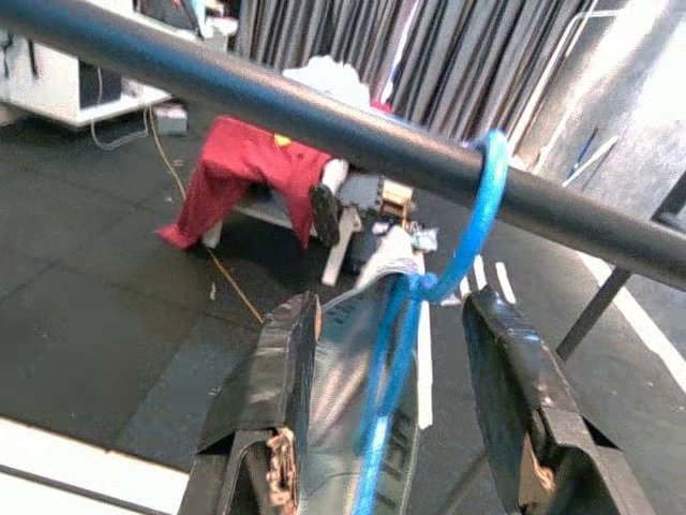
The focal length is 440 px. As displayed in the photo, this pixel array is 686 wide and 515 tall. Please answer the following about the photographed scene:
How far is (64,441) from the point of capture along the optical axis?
34.28 inches

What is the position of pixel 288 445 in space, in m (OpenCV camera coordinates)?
(-0.008, 0.029, 0.064)

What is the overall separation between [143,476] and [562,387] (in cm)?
100.8

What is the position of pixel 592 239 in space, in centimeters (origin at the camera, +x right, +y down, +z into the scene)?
(9.3, -0.5, 16.2)

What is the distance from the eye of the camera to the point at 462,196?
15.4 centimetres

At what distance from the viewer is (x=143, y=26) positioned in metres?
0.14

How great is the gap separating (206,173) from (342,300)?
3.792 ft

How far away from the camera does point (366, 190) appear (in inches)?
51.83

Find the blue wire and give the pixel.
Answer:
[391, 365]

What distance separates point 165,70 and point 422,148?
91 mm

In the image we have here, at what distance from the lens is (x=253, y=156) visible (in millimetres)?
1232

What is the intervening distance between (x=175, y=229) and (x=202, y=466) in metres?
1.54

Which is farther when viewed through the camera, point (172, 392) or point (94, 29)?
point (172, 392)

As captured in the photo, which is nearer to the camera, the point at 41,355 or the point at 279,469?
the point at 279,469

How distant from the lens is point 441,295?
0.14 m

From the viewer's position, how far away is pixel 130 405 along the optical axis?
3.151ft

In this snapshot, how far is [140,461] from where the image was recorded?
880 mm

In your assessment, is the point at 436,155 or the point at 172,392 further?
the point at 172,392
